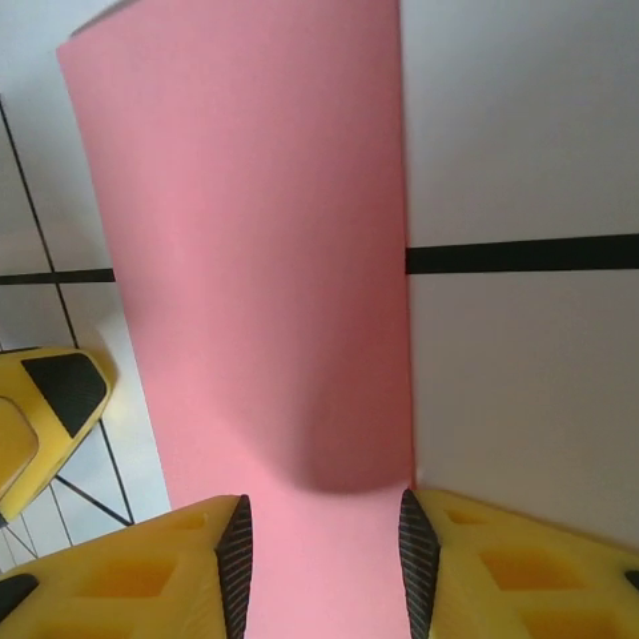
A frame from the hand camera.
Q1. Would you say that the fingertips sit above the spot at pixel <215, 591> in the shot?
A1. Yes.

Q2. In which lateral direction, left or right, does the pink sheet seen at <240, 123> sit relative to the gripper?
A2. Left.

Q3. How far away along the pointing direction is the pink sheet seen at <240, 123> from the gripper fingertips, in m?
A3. 0.03 m.

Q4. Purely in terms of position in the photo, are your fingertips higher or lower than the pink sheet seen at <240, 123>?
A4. Lower.

